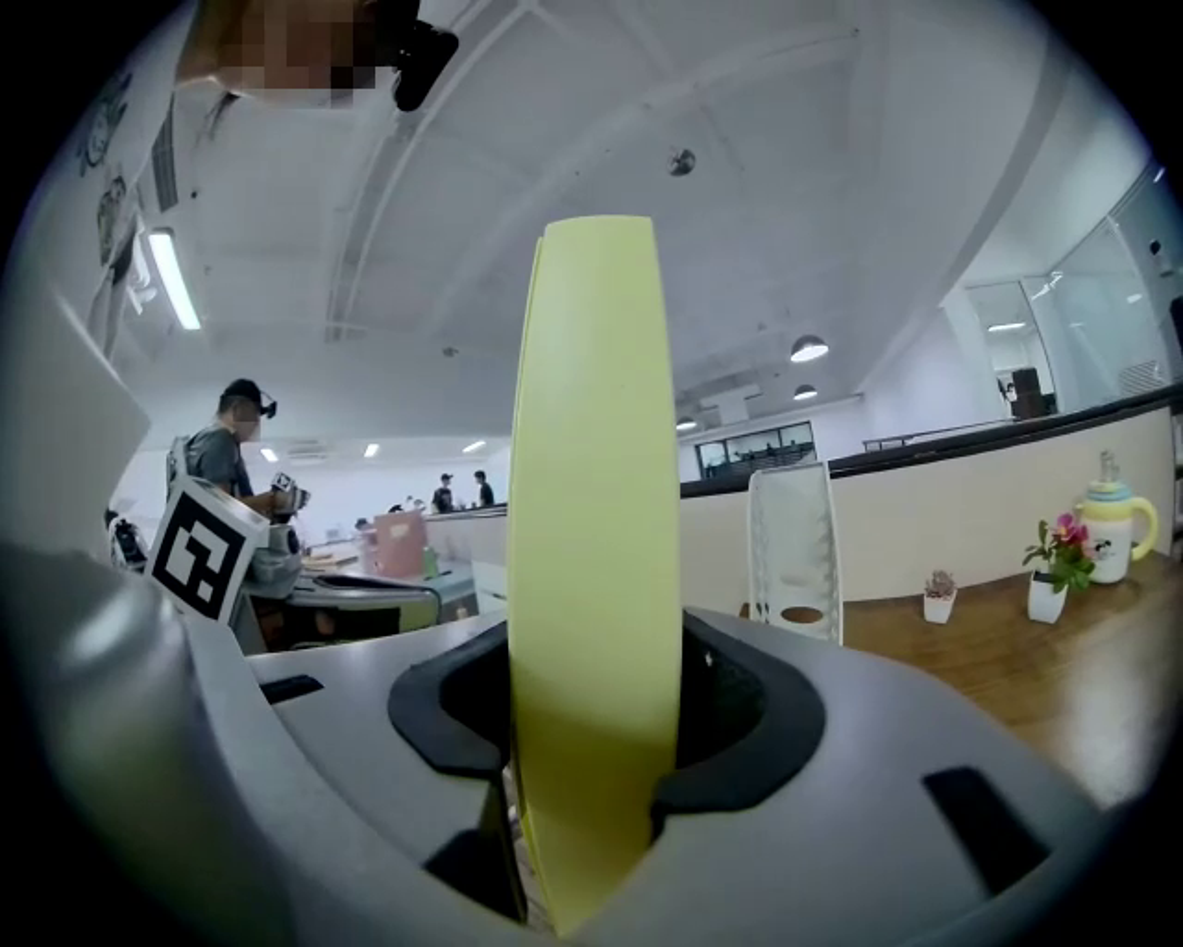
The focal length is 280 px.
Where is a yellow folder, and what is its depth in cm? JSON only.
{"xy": [594, 553], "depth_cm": 7.3}
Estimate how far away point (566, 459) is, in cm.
7.5
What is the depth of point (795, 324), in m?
3.843
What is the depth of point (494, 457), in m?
5.373
